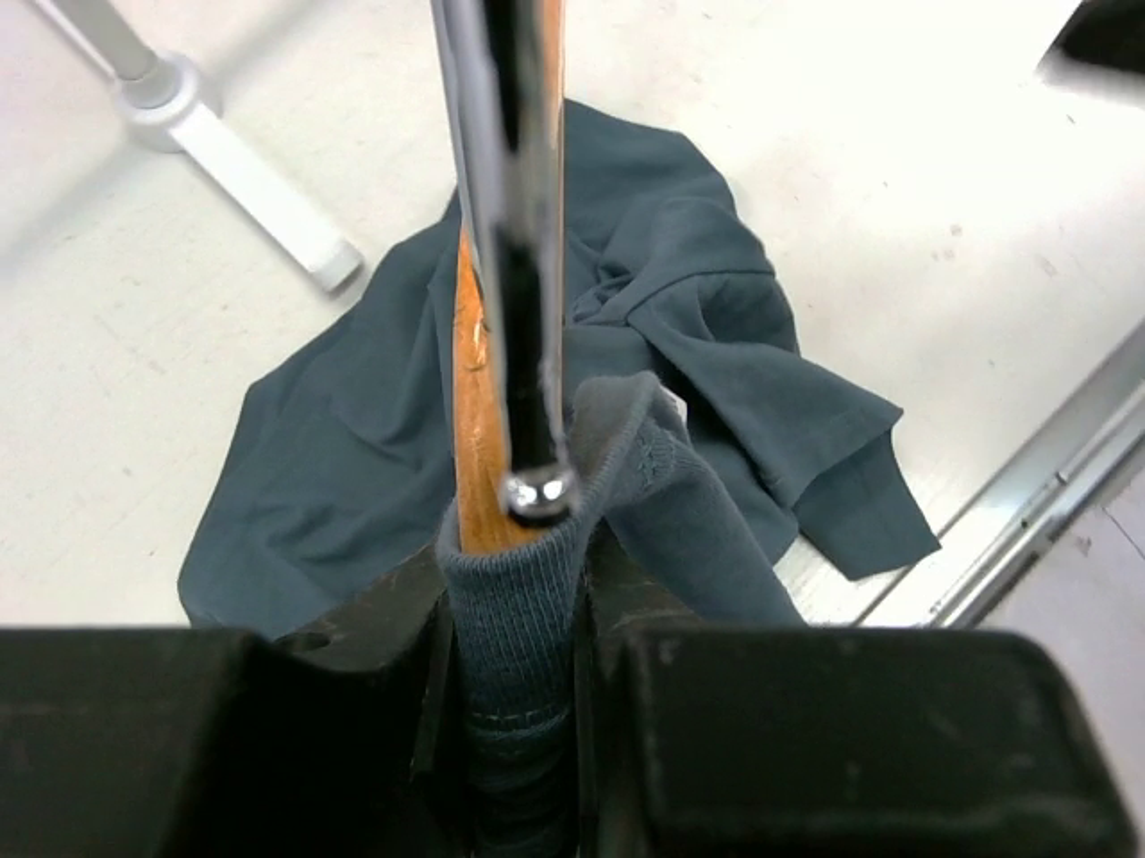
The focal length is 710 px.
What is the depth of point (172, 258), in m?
0.440
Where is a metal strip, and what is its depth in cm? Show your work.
Location: (1020, 513)
Edges: (1000, 472), (1060, 529)
Size in the image = sqrt((1060 - 1000)^2 + (529 - 472)^2) = 83 px
Real size ≈ 4.1 cm
Distance = focal length * real size / size in the image = 710 * 4.1 / 83 = 35.1 cm
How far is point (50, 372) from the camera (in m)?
0.431
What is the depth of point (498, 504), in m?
0.084
